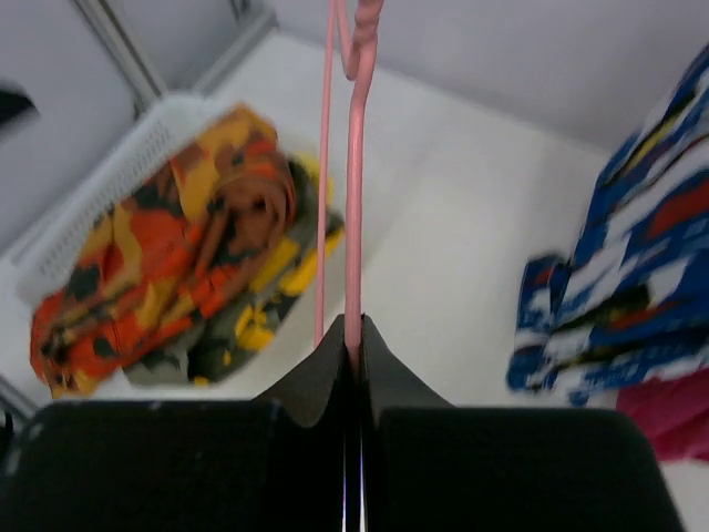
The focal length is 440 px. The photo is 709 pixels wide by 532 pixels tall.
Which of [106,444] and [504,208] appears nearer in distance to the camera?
[106,444]

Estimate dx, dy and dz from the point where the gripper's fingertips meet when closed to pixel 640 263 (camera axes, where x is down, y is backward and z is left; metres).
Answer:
(-0.021, -0.138, -0.190)

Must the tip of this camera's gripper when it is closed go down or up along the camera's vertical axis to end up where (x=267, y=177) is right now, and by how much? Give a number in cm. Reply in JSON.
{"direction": "up", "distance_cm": 9.0}

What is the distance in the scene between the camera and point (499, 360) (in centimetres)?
51.0

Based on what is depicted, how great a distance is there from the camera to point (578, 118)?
62.6 cm

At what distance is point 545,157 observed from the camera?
638 mm

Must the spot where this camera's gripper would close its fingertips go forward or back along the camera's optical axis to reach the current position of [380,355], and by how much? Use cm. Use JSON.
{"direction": "back", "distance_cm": 4.6}

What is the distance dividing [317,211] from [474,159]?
0.330 meters

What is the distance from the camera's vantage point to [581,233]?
1.895 feet

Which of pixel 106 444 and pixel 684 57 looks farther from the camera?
pixel 684 57

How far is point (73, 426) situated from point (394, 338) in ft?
1.662

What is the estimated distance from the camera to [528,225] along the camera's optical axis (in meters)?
0.589

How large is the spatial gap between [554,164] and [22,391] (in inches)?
30.41

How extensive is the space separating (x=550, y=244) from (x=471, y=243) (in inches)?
4.08

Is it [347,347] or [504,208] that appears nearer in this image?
[347,347]

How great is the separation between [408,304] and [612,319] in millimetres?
268

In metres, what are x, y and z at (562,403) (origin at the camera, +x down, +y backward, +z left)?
(0.151, -0.482, -0.227)

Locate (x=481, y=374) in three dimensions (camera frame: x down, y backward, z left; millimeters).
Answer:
(122, -504, -142)

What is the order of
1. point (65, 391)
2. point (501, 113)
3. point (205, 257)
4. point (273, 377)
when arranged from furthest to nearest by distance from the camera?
point (501, 113) → point (273, 377) → point (65, 391) → point (205, 257)

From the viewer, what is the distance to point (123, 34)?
0.554 meters

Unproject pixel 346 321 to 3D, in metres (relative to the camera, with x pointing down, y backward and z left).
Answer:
(0.016, -0.130, 0.004)

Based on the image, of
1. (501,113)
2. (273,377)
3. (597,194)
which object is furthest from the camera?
(501,113)

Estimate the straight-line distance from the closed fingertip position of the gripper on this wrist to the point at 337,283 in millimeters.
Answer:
419

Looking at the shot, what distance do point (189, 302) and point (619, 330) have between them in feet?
1.086

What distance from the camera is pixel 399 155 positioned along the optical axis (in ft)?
2.154

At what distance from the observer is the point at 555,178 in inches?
24.42

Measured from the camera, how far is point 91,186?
21.47 inches
